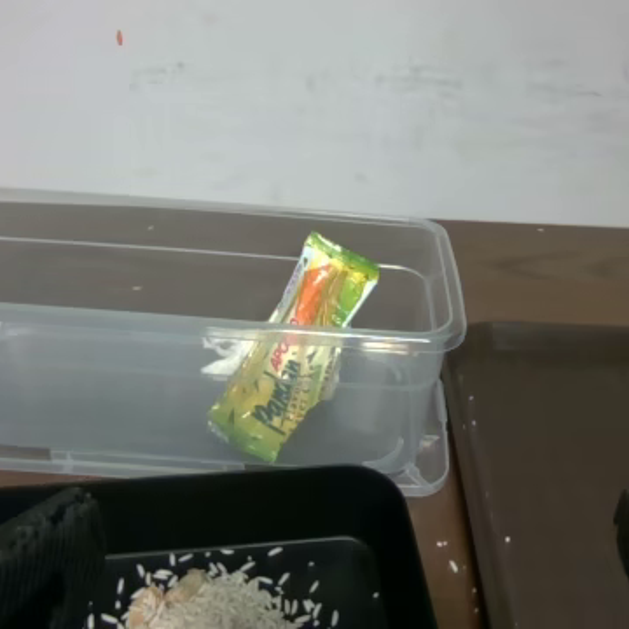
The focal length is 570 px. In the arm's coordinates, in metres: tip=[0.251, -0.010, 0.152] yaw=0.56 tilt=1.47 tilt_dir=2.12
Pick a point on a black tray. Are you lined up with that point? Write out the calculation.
Black tray: pixel (317, 507)
Spot straight below the gripper: below the picture
Offset right in the picture ≈ -0.007 m
Offset up in the picture ≈ 0.118 m
Picture right, in the arm's axes = (cos(yaw), sin(yaw)) = (cos(0.56), sin(0.56)) = (0.847, 0.531)
Picture up, in the arm's axes = (-sin(yaw), cos(yaw)) = (-0.531, 0.847)
Move = offset right × picture right + offset up × picture up = -0.007 × (0.847, 0.531) + 0.118 × (-0.531, 0.847) = (-0.069, 0.096) m
New position = tip + move = (0.251, -0.010) + (-0.069, 0.096) = (0.182, 0.086) m
Length of the move = √((-0.069)² + 0.096²) = 0.118 m
Lined up (within 0.02 m)? 0.118 ≥ 0.02, so no
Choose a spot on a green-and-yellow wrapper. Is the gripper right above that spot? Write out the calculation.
Green-and-yellow wrapper: pixel (297, 350)
Spot straight below the gripper: below the picture
Offset right in the picture ≈ -0.021 m
Offset up in the picture ≈ 0.150 m
Picture right, in the arm's axes = (cos(yaw), sin(yaw)) = (cos(0.56), sin(0.56)) = (0.847, 0.531)
Picture up, in the arm's axes = (-sin(yaw), cos(yaw)) = (-0.531, 0.847)
Move = offset right × picture right + offset up × picture up = -0.021 × (0.847, 0.531) + 0.150 × (-0.531, 0.847) = (-0.097, 0.116) m
New position = tip + move = (0.251, -0.010) + (-0.097, 0.116) = (0.154, 0.106) m
Length of the move = √((-0.097)² + 0.116²) = 0.151 m
Lined up (within 0.02 m)? 0.151 ≥ 0.02, so no
